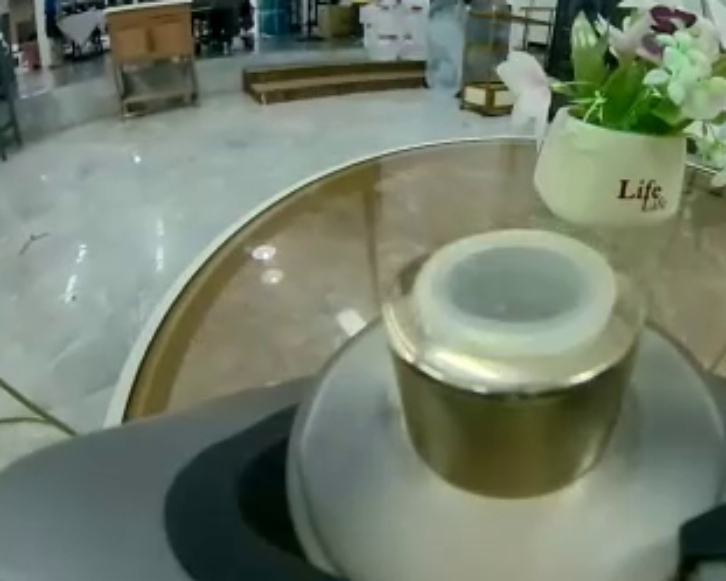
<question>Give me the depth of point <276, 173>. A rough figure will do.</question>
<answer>roughly 143 centimetres</answer>
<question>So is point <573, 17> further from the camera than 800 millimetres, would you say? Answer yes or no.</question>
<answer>yes</answer>
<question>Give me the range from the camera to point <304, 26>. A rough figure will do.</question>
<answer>roughly 612 centimetres</answer>
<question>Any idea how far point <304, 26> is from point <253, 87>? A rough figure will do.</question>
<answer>roughly 516 centimetres</answer>
